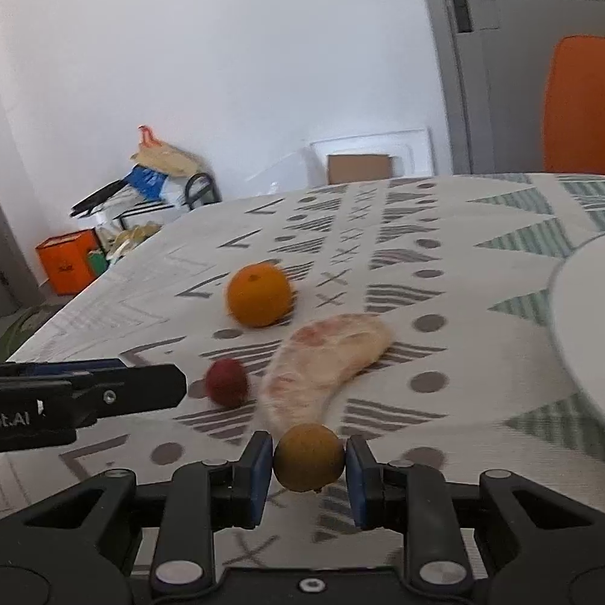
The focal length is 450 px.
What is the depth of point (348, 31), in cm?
132.5
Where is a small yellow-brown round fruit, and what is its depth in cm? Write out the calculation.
Position in the image: (309, 457)
Edges: (309, 424), (309, 490)
Span in the image = 490 - 424 = 66 px
Actual span ≈ 1.9 cm
Depth = focal length · actual span / span in the image = 450 · 1.9 / 66 = 13.0 cm
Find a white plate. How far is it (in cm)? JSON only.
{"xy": [601, 276], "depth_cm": 20.1}
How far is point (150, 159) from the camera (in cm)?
170.5
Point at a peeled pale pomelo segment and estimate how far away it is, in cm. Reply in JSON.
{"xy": [324, 366], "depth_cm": 21.6}
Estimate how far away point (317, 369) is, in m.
0.216
